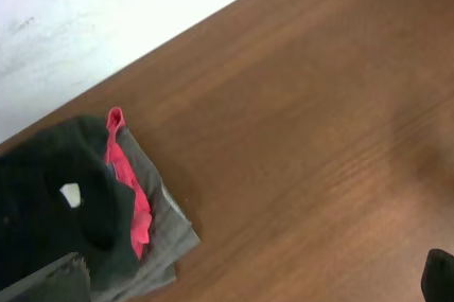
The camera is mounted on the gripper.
[request] can u tell if the black fabric @ (14, 227) is left or right of gripper
A. right
B. left
[reply] B
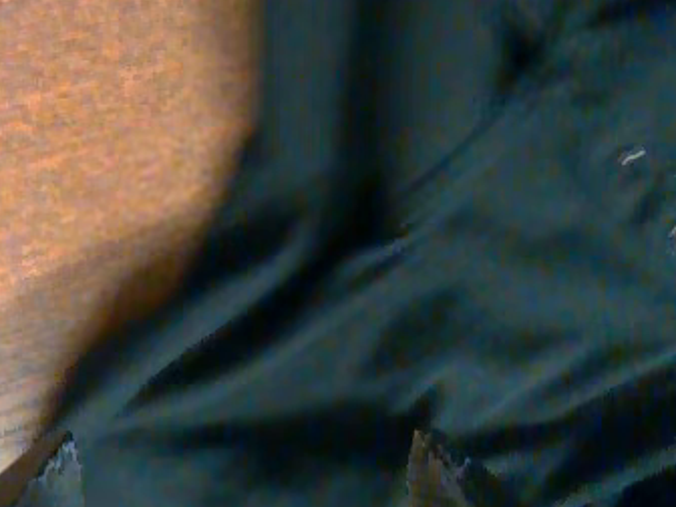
[request] can u tell if the black fabric @ (518, 264) is left or right of gripper
A. left
B. right
[reply] B
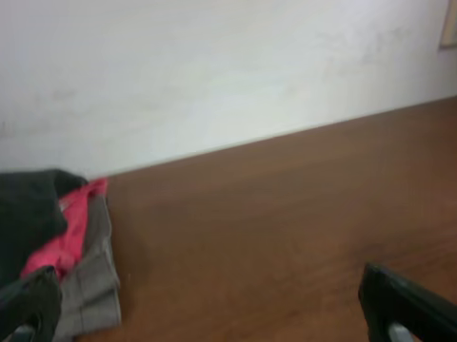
[request] can u tell if the cloth @ (89, 284) is left or right of gripper
A. left
B. right
[reply] A
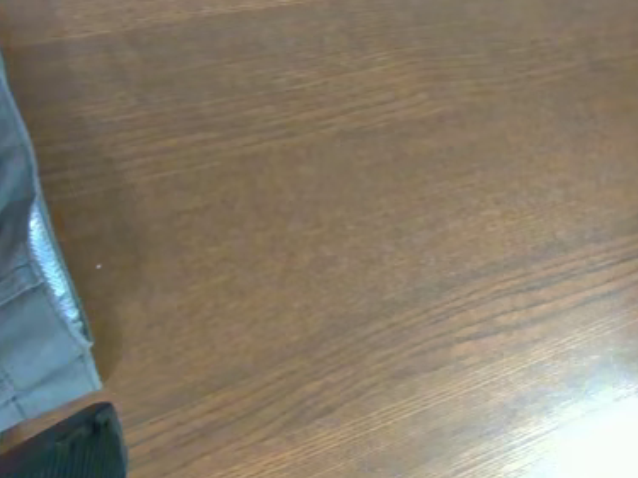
[request] can u tell if the cloth @ (7, 368) is left or right of gripper
A. left
B. right
[reply] A
